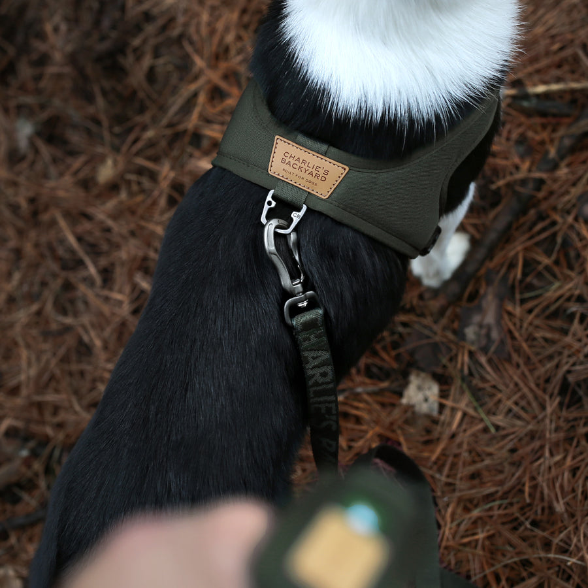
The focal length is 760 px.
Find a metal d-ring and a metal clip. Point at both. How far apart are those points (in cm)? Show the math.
Metal d-ring: pixel (293, 215), depth: about 56.5 cm
Metal clip: pixel (283, 269), depth: about 55.1 cm
Offset in the image plane: about 4.2 cm
Depth offset = 56.5 - 55.1 = 1.4 cm
Distance = sqrt(offset in the image plane^2 + depth offset^2) = sqrt(4.2^2 + 1.4^2) = 4.4 cm
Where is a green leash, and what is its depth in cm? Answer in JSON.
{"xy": [308, 340], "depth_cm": 55.8}
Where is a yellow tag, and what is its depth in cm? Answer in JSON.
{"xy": [305, 168], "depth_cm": 56.4}
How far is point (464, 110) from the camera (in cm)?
58.8
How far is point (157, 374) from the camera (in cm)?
55.3
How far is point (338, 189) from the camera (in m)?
0.566
